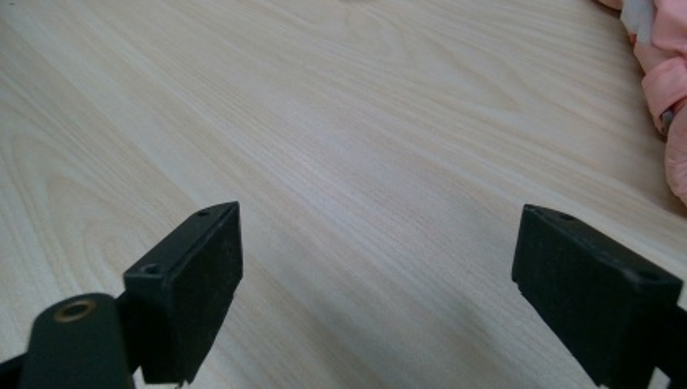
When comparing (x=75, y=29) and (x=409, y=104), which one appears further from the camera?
(x=75, y=29)

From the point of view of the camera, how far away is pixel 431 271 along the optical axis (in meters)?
0.128

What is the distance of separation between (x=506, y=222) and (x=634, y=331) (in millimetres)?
76

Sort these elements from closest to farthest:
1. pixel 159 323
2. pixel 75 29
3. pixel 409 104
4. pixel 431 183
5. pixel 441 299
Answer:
pixel 159 323 → pixel 441 299 → pixel 431 183 → pixel 409 104 → pixel 75 29

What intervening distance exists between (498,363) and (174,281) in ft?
0.331

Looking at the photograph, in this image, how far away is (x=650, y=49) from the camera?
0.149 meters

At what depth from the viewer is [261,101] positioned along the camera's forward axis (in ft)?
0.591

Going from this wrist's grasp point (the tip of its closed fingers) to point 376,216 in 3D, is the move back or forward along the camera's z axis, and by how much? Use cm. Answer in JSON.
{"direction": "forward", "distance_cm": 2.9}

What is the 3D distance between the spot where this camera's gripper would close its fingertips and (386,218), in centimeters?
3.0

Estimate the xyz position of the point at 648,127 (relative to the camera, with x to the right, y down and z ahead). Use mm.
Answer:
(134, -30, 152)

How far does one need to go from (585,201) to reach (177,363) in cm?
14.8

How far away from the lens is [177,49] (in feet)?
0.685

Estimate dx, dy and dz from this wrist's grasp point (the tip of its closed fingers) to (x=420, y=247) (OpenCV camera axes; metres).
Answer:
(0.021, 0.011, 0.021)

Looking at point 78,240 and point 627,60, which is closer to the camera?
point 78,240

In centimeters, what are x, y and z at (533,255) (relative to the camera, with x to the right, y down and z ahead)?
(4.8, 1.5, 8.8)

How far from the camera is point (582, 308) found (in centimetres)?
7.1

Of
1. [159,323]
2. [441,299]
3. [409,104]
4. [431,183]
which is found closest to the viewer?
[159,323]

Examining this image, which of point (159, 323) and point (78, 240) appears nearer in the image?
point (159, 323)

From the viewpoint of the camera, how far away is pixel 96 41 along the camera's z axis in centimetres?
22.1

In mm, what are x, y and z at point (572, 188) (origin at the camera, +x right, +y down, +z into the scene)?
(93, -3, 140)

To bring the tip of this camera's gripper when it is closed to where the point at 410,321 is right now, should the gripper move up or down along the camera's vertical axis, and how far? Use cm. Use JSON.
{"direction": "down", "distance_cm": 3.5}

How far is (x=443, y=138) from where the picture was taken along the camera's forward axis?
0.159 metres

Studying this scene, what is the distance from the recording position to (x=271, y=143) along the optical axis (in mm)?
166

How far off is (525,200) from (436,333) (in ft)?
0.212

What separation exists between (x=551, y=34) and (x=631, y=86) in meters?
0.049

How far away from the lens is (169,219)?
5.86 inches

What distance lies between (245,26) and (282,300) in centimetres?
17.1
